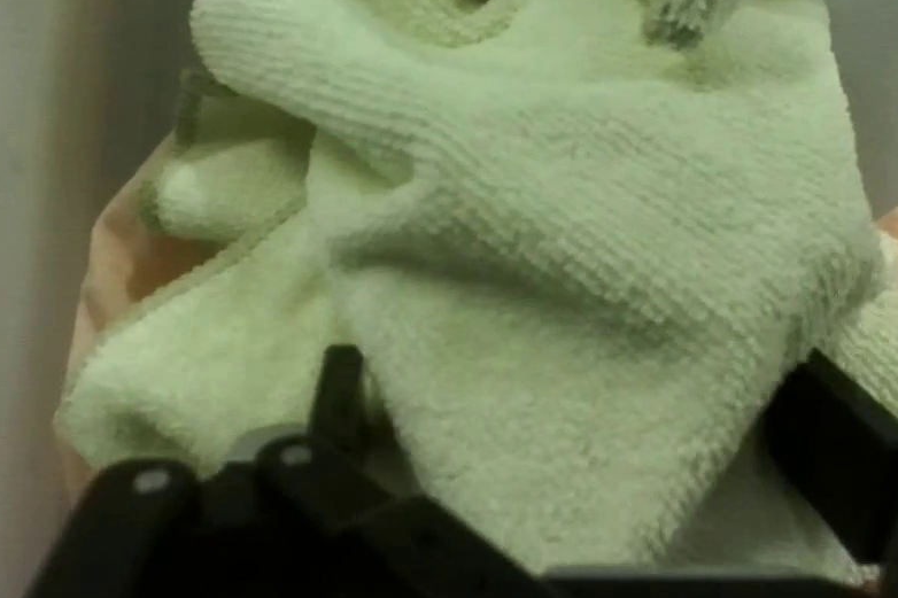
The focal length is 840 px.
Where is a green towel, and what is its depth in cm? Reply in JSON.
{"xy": [526, 200], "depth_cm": 14.3}
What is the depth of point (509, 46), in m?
0.174
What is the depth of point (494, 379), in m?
0.148
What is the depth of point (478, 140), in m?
0.147
